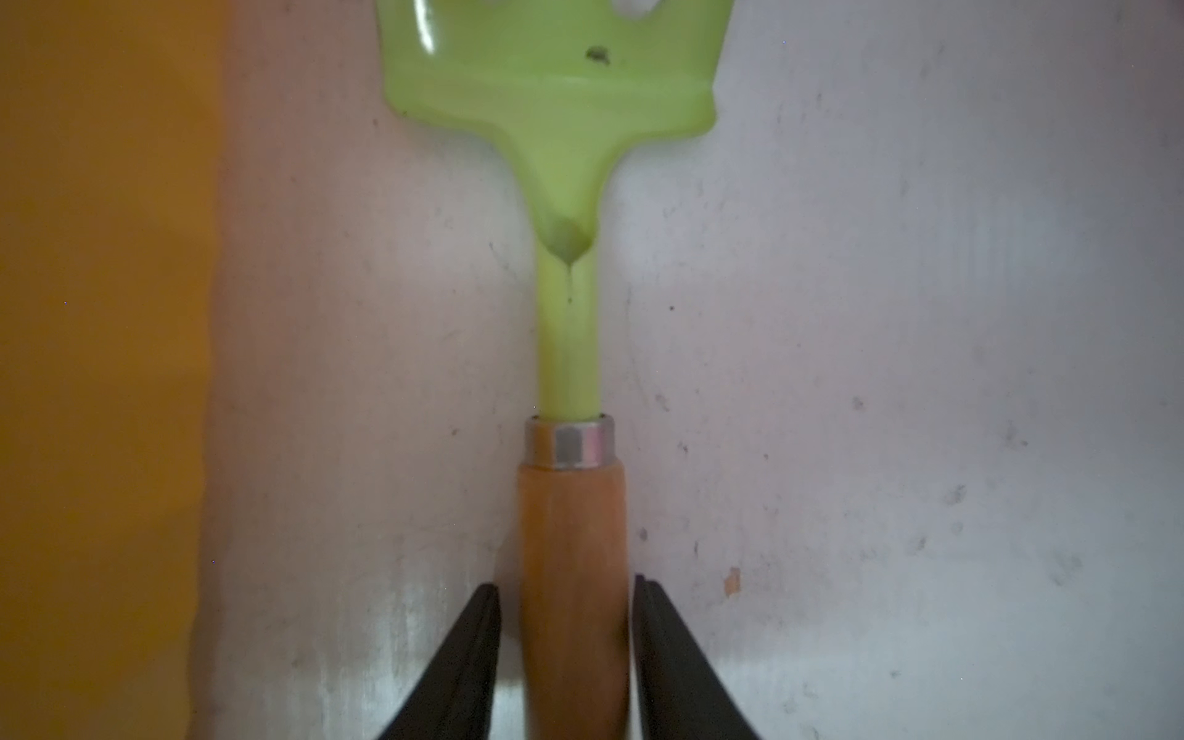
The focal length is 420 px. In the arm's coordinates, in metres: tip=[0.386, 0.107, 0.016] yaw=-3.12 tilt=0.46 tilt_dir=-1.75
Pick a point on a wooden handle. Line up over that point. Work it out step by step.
Wooden handle: at (570, 511)
Where the gripper would land: (575, 605)
Gap right in the image ≈ -0.002 m
Gap up in the image ≈ 0.026 m
Image right, in the arm's axes = (cos(yaw), sin(yaw)) = (cos(-3.12), sin(-3.12)) = (-1.000, -0.022)
Image up, in the arm's axes = (-sin(yaw), cos(yaw)) = (0.022, -1.000)
Move = gap right · image right + gap up · image up = -0.002 · (-1.000, -0.022) + 0.026 · (0.022, -1.000) = (0.003, -0.026) m
Goal = tip + move = (0.386, 0.107) + (0.003, -0.026) = (0.389, 0.081) m
Length of the move = √(0.003² + (-0.026)²) = 0.026 m
Lined up already (within 0.02 m)? 0.026 ≥ 0.02, so no
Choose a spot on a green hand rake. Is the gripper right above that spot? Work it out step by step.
Green hand rake: at (567, 192)
Where the gripper would land: (575, 605)
Gap right in the image ≈ -0.002 m
Gap up in the image ≈ 0.084 m
Image right, in the arm's axes = (cos(yaw), sin(yaw)) = (cos(-3.12), sin(-3.12)) = (-1.000, -0.022)
Image up, in the arm's axes = (-sin(yaw), cos(yaw)) = (0.022, -1.000)
Move = gap right · image right + gap up · image up = -0.002 · (-1.000, -0.022) + 0.084 · (0.022, -1.000) = (0.004, -0.084) m
Goal = tip + move = (0.386, 0.107) + (0.004, -0.084) = (0.390, 0.023) m
Length of the move = √(0.004² + (-0.084)²) = 0.084 m
Lined up (within 0.02 m)? 0.084 ≥ 0.02, so no
